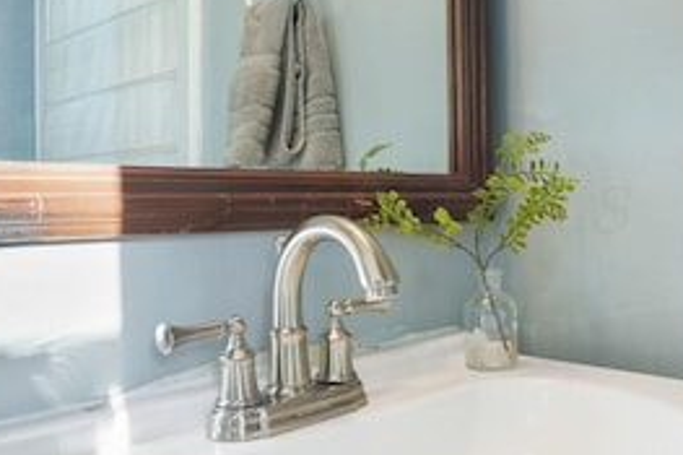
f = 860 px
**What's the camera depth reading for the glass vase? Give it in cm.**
77.4cm

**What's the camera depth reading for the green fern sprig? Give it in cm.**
85.7cm

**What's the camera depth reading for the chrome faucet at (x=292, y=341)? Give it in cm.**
63.4cm

